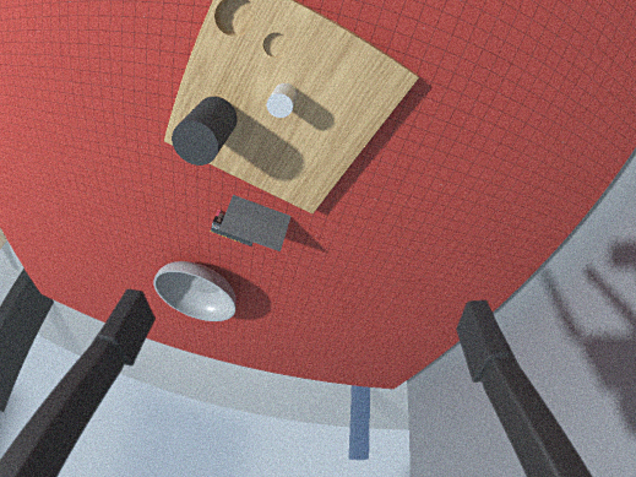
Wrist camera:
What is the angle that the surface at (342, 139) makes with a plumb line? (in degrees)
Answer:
90 deg
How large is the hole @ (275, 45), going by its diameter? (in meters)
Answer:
0.024 m
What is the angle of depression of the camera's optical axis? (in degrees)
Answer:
44 deg
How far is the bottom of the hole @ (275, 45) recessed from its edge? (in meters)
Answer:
0.005 m
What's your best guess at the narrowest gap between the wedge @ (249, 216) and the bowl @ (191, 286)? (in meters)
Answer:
0.125 m
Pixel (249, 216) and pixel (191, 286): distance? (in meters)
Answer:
0.251 m
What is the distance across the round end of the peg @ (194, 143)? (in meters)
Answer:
0.047 m
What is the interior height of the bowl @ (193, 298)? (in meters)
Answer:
0.040 m
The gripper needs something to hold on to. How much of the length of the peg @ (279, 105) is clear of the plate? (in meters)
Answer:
0.029 m
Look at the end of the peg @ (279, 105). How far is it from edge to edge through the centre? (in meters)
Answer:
0.023 m
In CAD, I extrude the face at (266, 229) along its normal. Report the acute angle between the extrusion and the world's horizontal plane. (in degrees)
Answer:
20 deg
